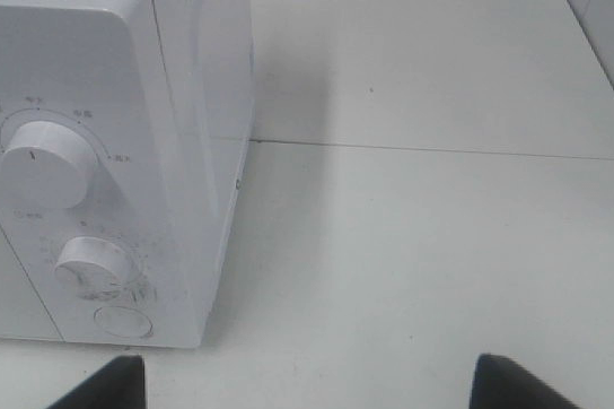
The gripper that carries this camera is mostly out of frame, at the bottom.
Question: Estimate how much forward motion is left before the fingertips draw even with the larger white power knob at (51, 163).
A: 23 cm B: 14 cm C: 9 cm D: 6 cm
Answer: B: 14 cm

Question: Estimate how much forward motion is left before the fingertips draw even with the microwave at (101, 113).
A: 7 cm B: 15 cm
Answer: B: 15 cm

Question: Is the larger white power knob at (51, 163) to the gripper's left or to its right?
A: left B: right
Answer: A: left

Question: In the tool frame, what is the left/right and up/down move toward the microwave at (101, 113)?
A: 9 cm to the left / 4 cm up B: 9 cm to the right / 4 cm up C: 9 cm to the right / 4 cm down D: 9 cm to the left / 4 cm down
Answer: A: 9 cm to the left / 4 cm up

